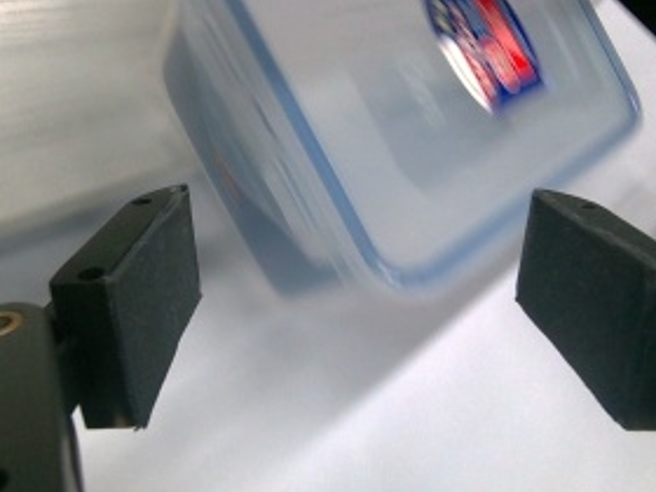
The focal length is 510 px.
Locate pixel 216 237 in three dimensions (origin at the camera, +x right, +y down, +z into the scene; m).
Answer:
(-0.043, -0.003, 0.196)

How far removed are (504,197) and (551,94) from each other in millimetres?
59

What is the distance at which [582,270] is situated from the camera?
0.09 m

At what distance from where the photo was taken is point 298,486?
162 mm

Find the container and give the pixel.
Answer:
(390, 104)

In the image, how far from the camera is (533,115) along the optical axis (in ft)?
0.62

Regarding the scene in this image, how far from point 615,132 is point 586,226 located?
151 mm

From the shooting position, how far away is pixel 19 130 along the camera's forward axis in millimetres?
175

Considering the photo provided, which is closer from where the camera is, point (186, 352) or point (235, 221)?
point (186, 352)

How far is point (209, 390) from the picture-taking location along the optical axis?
16.6 cm

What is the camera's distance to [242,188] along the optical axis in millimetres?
212

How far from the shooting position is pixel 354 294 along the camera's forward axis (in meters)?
0.21

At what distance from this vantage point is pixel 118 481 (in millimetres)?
144

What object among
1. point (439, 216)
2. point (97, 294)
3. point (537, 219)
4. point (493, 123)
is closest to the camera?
point (97, 294)

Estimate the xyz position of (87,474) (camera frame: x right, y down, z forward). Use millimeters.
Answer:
(-67, 64, 142)

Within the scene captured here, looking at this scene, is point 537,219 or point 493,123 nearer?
point 537,219

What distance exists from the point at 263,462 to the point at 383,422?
46 mm

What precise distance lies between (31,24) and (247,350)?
15.4 cm
